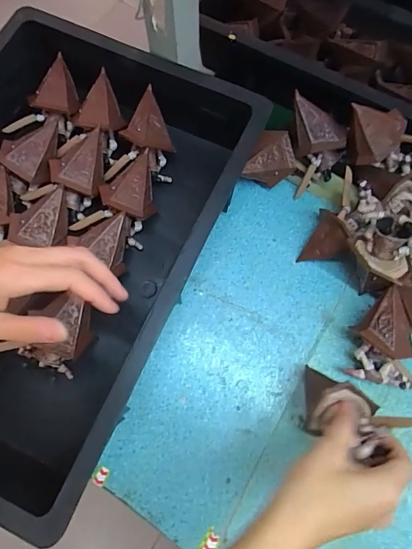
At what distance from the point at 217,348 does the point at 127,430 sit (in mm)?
127

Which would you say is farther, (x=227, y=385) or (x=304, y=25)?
(x=304, y=25)

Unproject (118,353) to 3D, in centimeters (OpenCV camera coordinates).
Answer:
(-9.6, 8.6, 42.0)

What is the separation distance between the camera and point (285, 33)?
0.522 m

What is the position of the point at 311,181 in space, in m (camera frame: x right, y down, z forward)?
(0.130, -0.115, 0.470)

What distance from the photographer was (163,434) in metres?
0.406

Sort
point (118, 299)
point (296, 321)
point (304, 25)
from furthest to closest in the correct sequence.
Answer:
point (304, 25) > point (296, 321) > point (118, 299)

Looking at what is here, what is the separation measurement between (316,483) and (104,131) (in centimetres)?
40.6

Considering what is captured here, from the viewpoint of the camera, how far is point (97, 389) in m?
0.411

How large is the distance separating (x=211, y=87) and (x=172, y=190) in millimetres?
127

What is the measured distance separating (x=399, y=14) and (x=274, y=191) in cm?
37.2

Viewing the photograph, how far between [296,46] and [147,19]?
210 millimetres

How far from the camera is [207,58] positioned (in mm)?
493

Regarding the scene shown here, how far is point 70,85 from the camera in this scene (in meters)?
0.454

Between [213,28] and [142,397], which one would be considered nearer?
[142,397]

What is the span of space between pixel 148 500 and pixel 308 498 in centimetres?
19.3

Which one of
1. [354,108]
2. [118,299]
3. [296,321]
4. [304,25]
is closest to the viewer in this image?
[118,299]

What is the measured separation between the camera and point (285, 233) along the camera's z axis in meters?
0.457

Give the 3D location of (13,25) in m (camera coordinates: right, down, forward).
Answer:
(-0.216, -0.279, 0.421)

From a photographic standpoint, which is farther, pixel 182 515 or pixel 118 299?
pixel 182 515

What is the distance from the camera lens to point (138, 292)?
1.426 ft

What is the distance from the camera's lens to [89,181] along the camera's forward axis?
0.415 m

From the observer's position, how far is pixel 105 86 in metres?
0.446
